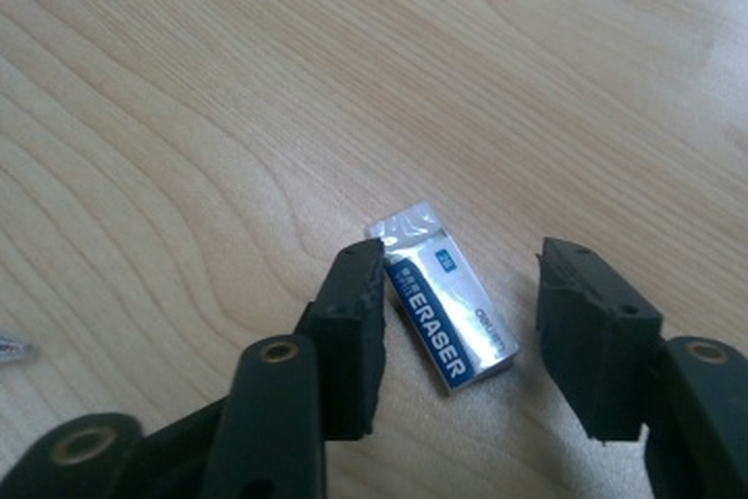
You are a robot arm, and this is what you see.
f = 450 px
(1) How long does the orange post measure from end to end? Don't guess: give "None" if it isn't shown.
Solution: None
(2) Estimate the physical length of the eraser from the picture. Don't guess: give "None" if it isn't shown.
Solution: Roughly 1.8 inches.
